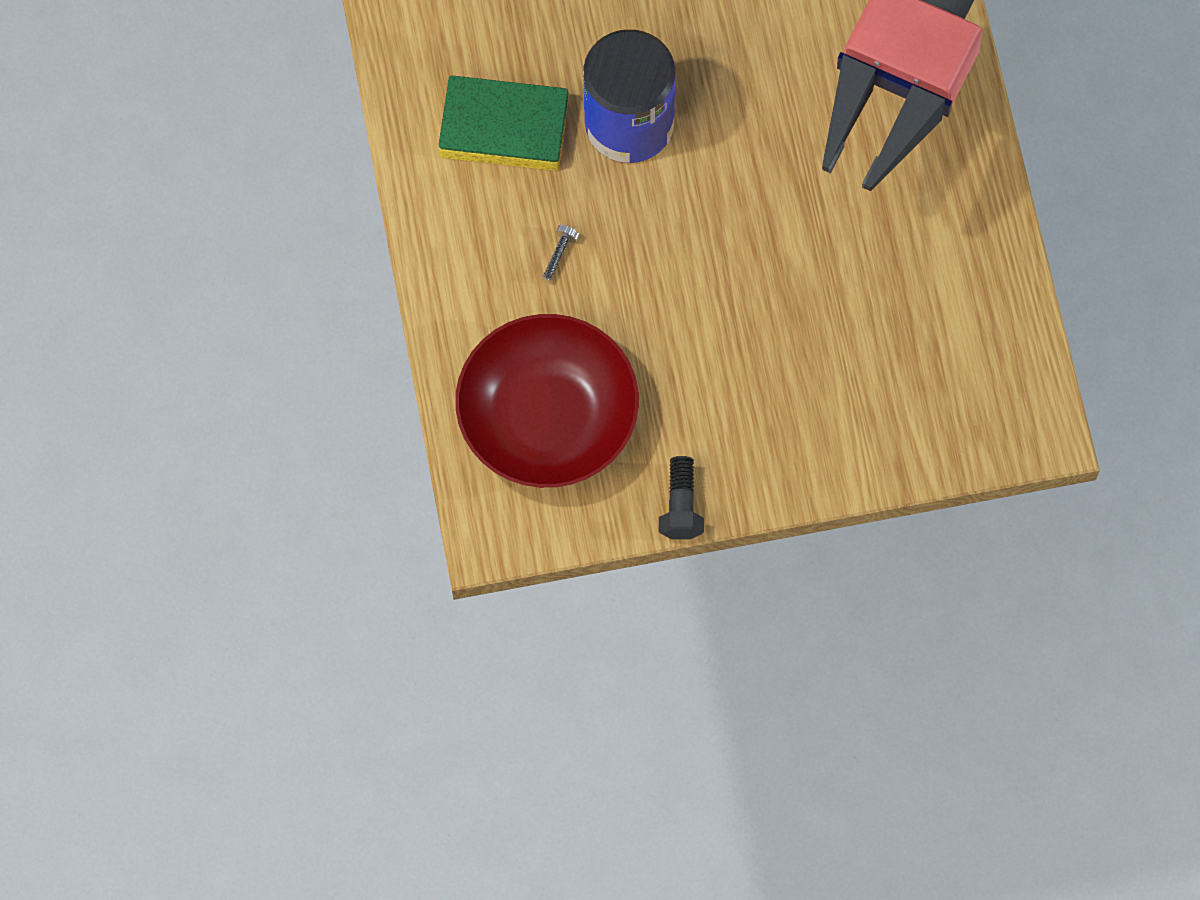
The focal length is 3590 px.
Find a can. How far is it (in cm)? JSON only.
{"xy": [629, 95], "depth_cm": 286.4}
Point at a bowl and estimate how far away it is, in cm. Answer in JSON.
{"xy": [547, 400], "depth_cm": 289.7}
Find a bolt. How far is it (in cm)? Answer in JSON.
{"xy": [564, 240], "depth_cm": 293.1}
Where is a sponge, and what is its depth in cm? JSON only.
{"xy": [503, 123], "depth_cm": 294.9}
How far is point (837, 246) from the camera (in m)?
2.940
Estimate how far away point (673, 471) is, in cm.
286.2
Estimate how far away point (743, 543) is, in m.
2.885
